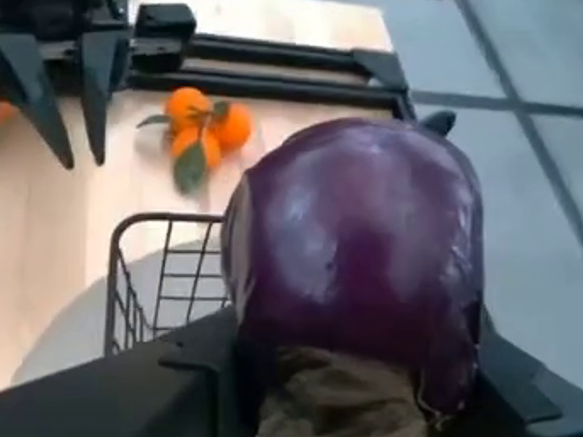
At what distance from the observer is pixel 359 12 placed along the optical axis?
73.4 cm

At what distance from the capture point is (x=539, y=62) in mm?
2308

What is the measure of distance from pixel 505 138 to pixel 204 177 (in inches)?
66.35

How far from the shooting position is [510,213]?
176.1 centimetres

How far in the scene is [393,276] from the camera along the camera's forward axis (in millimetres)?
68

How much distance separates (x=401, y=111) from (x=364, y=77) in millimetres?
62

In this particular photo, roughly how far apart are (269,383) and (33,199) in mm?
444

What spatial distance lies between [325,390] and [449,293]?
2.2 cm

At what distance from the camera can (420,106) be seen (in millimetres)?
1931

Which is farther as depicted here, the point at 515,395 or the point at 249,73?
the point at 249,73

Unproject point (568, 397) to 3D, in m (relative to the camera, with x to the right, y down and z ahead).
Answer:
(0.034, 0.022, 0.066)

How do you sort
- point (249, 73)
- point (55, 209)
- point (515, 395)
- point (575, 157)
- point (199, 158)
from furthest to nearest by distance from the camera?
point (575, 157)
point (249, 73)
point (199, 158)
point (55, 209)
point (515, 395)

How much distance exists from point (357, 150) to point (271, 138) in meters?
0.510

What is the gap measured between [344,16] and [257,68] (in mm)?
173

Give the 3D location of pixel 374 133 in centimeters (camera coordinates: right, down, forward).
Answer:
(1.1, -1.2, 7.7)

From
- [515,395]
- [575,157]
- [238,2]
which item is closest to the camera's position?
[515,395]

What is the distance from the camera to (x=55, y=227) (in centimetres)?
45.6

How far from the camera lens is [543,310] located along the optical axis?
1574 mm

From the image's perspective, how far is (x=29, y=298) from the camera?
0.416 meters

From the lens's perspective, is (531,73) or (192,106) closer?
(192,106)

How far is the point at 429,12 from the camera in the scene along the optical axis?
7.496 feet

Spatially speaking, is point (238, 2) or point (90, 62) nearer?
point (90, 62)

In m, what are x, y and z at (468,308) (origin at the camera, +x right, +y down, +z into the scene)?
(0.023, 0.012, 0.071)
